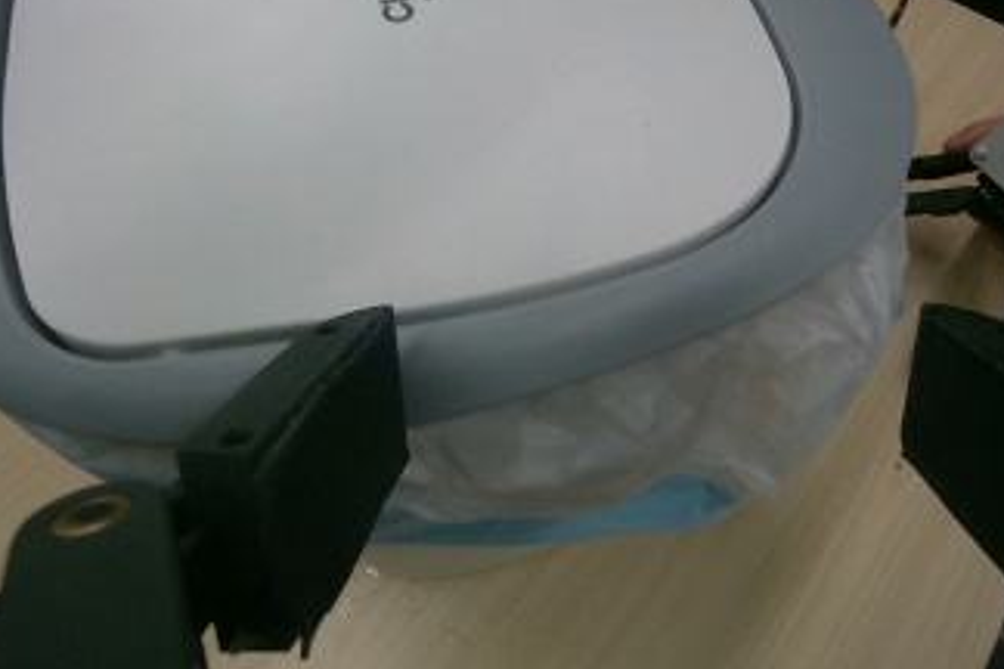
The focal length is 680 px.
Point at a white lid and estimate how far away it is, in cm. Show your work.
Pixel: (295, 159)
Edge pixels: (7, 140), (785, 140)
Span in pixels = 785 - 7 = 778 px
Physical span: about 14.4 cm
Depth = focal length * physical span / span in pixels = 680 * 14.4 / 778 = 12.6 cm
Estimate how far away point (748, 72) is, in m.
0.143
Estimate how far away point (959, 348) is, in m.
0.086
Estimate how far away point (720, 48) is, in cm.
14.5
